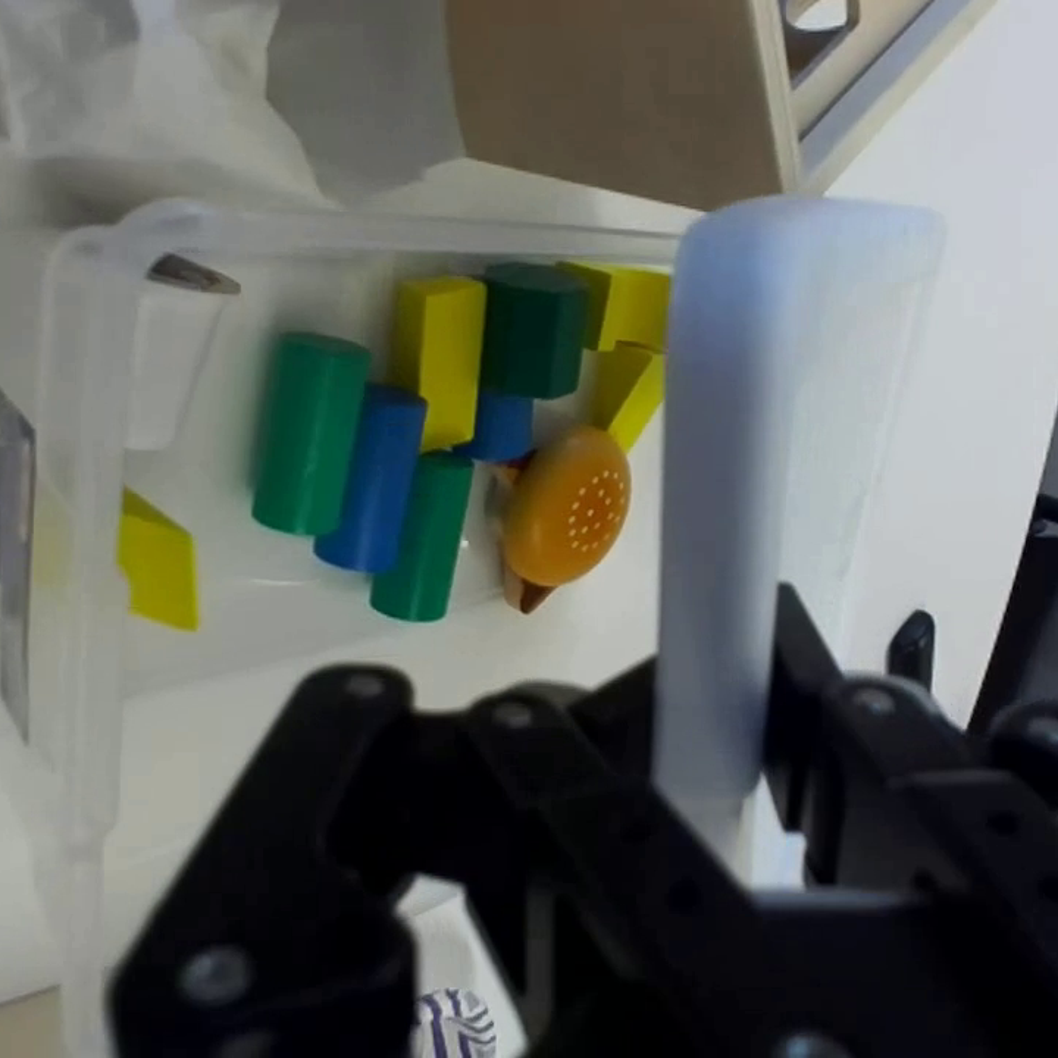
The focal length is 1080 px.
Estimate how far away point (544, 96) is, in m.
0.309
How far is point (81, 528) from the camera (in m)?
0.258
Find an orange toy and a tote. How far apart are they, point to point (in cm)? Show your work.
Orange toy: at (567, 506), depth ≈ 46.6 cm
Tote: at (93, 619), depth ≈ 26.7 cm
Difference in the image plane ≈ 12.8 cm
Depth difference = 46.6 - 26.7 = 19.9 cm
Straight-line distance = sqrt(difference in the image plane^2 + depth difference^2) = sqrt(12.8^2 + 19.9^2) = 23.7 cm
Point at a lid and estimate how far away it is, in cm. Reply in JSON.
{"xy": [728, 469], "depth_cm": 13.1}
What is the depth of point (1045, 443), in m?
1.026
